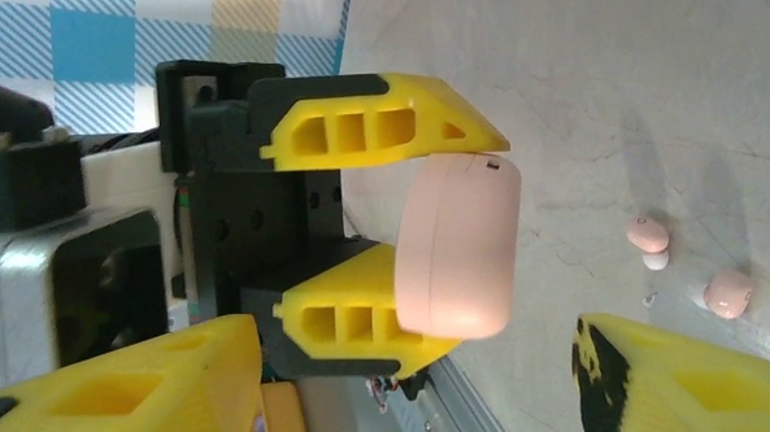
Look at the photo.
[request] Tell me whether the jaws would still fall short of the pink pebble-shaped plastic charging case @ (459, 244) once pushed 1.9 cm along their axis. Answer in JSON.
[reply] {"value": true}
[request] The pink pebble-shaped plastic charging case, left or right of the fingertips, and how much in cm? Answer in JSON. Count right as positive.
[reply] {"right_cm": 1.1}
